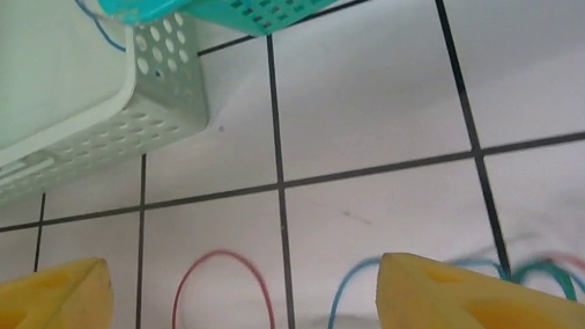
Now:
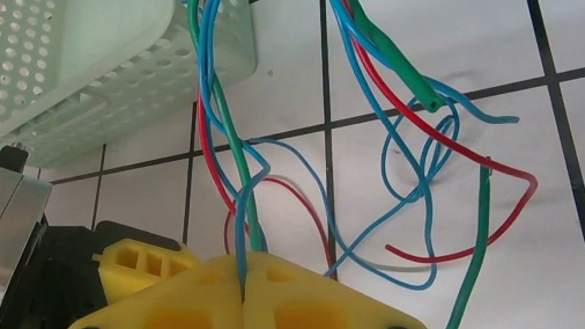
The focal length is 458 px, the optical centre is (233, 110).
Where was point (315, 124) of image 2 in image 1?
[268, 183]
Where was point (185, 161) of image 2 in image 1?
[136, 215]
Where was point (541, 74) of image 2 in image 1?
[468, 148]
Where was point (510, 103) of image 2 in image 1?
[444, 173]
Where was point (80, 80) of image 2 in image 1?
[28, 144]
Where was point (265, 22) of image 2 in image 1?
[214, 76]
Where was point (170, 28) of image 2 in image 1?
[133, 99]
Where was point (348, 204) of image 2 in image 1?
[304, 262]
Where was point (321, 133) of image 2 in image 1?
[275, 192]
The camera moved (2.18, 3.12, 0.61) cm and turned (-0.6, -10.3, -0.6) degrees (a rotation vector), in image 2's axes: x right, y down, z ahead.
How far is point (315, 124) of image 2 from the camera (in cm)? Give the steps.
Match in image 1: (268, 183)
Lens distortion: small
Corrected for the turn = (268, 183) rotated by (0.6, 10.3, 0.6) degrees = (352, 181)
Parallax in y = 181 - 124 = 57 px
Pixels from centre = 181 - 110 = 71 px
Depth = (focal length * move down - pixels from centre * move ahead) / parallax = (458 * 3.12 - 71 * 0.61) / 57 = (1428.96 - 43.31) / 57 = 1385.65 / 57 = 24.3 cm
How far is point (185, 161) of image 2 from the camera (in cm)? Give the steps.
Match in image 1: (136, 215)
Lens distortion: small
Corrected for the turn = (136, 215) rotated by (0.6, 10.3, 0.6) degrees = (219, 207)
Parallax in y = 207 - 161 = 46 px
Pixels from centre = 207 - 110 = 97 px
Depth = (focal length * move down - pixels from centre * move ahead) / parallax = (458 * 3.12 - 97 * 0.61) / 46 = (1428.96 - 59.17) / 46 = 1369.79 / 46 = 29.8 cm
